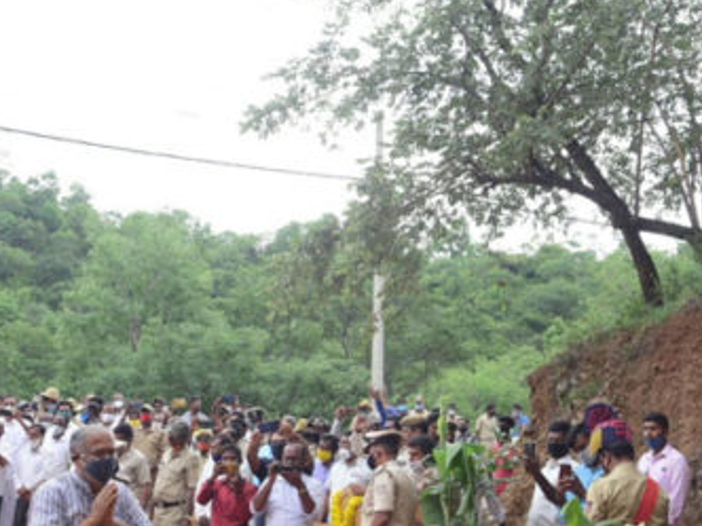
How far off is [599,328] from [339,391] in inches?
882

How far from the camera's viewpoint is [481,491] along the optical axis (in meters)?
10.6

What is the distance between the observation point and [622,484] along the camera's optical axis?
848cm

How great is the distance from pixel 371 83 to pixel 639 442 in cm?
666

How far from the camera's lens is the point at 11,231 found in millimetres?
59884

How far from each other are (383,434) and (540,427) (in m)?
9.81

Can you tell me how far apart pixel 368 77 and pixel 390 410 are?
25.2ft

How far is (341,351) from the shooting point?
44.6m

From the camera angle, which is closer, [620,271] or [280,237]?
[620,271]

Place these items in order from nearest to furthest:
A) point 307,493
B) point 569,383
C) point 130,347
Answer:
point 307,493 < point 569,383 < point 130,347

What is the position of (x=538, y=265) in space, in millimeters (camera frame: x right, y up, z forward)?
(8203, -94, 48960)

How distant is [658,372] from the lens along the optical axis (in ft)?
54.4

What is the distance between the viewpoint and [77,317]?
43528 millimetres

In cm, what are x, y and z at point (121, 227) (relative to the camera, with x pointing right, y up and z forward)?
(-1071, 169, 5313)

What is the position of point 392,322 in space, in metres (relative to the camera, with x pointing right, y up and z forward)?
(0.75, -1.06, 20.25)

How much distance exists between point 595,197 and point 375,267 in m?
3.68

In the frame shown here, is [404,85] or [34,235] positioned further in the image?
[34,235]

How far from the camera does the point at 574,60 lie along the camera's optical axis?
15.3 metres

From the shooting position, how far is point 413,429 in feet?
41.8

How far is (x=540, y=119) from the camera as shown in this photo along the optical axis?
15.2 m

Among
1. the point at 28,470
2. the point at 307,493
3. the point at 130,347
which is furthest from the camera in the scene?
the point at 130,347

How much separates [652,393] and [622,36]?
5.26 m
